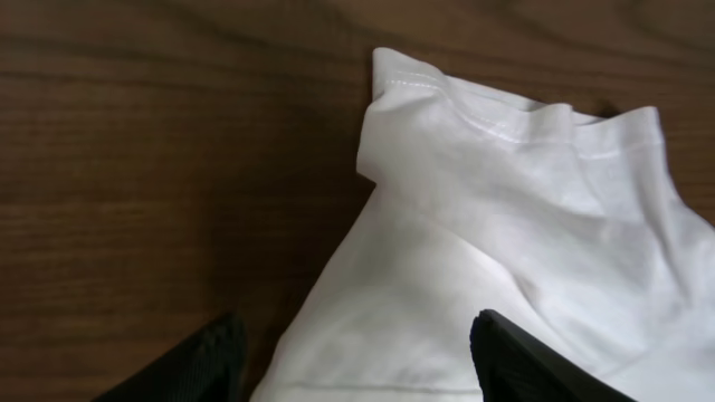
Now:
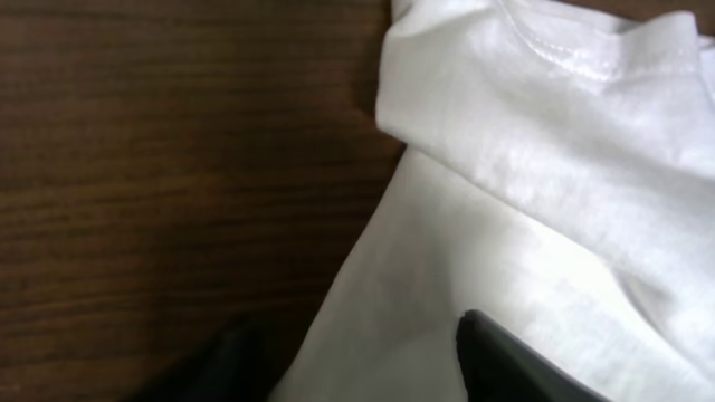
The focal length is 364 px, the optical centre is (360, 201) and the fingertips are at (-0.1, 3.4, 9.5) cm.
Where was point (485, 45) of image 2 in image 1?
[429, 122]
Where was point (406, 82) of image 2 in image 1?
[378, 141]
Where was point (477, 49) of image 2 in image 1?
[424, 125]
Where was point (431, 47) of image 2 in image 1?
[395, 121]
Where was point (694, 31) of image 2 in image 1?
[570, 117]
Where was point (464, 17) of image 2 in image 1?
[417, 102]
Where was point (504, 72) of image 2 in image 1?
[441, 139]
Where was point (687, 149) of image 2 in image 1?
[567, 193]
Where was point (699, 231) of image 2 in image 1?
[558, 247]
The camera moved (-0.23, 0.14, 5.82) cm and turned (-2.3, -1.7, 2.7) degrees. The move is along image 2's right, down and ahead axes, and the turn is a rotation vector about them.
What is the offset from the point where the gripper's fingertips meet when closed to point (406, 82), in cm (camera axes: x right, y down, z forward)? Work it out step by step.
Same point in image 1: (378, 141)
Lens distortion: small
With the camera's turn undone = (378, 141) rotated by (2.3, 1.7, -2.7) degrees = (386, 125)
Parallax in y = 125 - 82 = 43 px
Pixels from centre = 125 - 201 = -76 px
Depth = (focal length * move down - pixels from centre * move ahead) / parallax = (364 * 0.14 - (-76) * 5.82) / 43 = (50.96 - (-442.32)) / 43 = 493.28 / 43 = 11.5 cm
Right of the camera = (x - centre x) * depth / focal length = (406 - 360) * 11.5 / 364 = 1.5 cm
Down from the camera = (y - centre y) * depth / focal length = (82 - 201) * 11.5 / 364 = -3.8 cm
From the fingertips = (right, down, depth) - fingertips = (1.5, -3.8, 11.5) - (-0.1, 3.4, 9.5) = (1.6, -7.2, 2.0) cm
Is that point where the fingertips would close? no
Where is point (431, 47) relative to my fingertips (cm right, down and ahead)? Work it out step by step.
Same point in image 1: (395, 121)
Lens distortion: small
With the camera's turn undone = (395, 121) rotated by (2.3, 1.7, -2.7) degrees = (402, 103)
Parallax in y = 103 - 47 = 56 px
Pixels from centre = 103 - 201 = -98 px
Depth = (focal length * move down - pixels from centre * move ahead) / parallax = (364 * 0.14 - (-98) * 5.82) / 56 = (50.96 - (-570.36)) / 56 = 621.32 / 56 = 11.1 cm
Right of the camera = (x - centre x) * depth / focal length = (431 - 360) * 11.1 / 364 = 2.2 cm
Down from the camera = (y - centre y) * depth / focal length = (47 - 201) * 11.1 / 364 = -4.7 cm
From the fingertips = (right, down, depth) - fingertips = (2.2, -4.7, 11.1) - (-0.1, 3.4, 9.5) = (2.3, -8.1, 1.6) cm
Is that point where the fingertips would close? no
